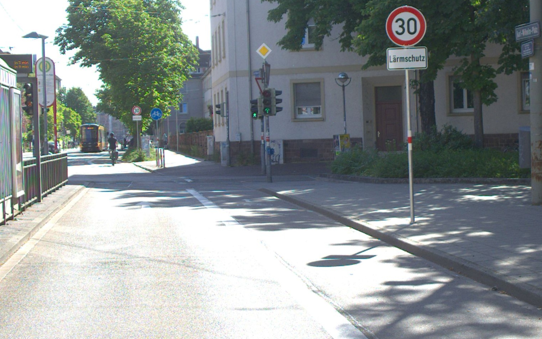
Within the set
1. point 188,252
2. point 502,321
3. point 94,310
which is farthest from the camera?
point 188,252

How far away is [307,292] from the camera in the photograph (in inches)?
455

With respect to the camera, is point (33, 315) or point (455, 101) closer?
point (33, 315)

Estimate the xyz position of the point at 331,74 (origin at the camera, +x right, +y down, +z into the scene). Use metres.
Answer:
(2.60, -4.03, 52.51)

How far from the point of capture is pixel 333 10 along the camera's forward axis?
146ft

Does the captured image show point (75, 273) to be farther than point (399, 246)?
No

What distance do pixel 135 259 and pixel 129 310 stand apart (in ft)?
14.0

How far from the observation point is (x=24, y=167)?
2095 cm

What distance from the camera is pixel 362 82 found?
52.1 m

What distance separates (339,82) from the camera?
5243cm

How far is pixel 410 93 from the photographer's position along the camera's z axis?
5209cm

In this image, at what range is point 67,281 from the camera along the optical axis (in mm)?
12811

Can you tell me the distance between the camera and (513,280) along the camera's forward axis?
37.9ft

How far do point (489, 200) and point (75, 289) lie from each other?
11.4 metres

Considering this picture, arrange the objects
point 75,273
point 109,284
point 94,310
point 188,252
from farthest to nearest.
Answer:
point 188,252, point 75,273, point 109,284, point 94,310

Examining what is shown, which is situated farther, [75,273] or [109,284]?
[75,273]

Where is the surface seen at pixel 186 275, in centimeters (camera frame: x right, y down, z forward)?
(-88, 111, 1292)

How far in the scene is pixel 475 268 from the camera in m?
12.8

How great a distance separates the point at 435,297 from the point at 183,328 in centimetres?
273

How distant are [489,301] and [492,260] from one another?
2.43m

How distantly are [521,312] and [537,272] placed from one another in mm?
1814

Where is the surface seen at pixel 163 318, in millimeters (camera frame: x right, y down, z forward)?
(-874, 1205, 10023)

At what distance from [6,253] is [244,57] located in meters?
39.2
